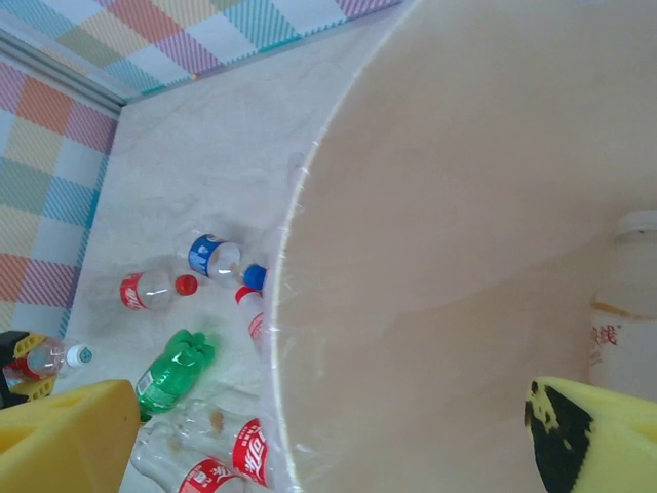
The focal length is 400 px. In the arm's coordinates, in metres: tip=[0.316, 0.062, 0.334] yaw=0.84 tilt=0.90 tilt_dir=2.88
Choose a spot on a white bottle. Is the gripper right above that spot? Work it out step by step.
White bottle: at (623, 328)
Spot straight below the gripper: (507, 383)
Offset right in the picture: about 0.086 m
Offset up in the picture: about 0.036 m
Picture right, in the arm's axes = (cos(yaw), sin(yaw)) = (cos(0.84), sin(0.84)) = (0.667, 0.745)
Picture up, in the arm's axes = (-sin(yaw), cos(yaw)) = (-0.745, 0.667)
Move = offset right * picture right + offset up * picture up = 0.086 * (0.667, 0.745) + 0.036 * (-0.745, 0.667) = (0.031, 0.088) m
New position = tip + move = (0.316, 0.062) + (0.031, 0.088) = (0.347, 0.150) m
Length of the move = sqrt(0.031^2 + 0.088^2) = 0.093 m
Lined up (within 0.02 m)? 0.093 >= 0.02, so no
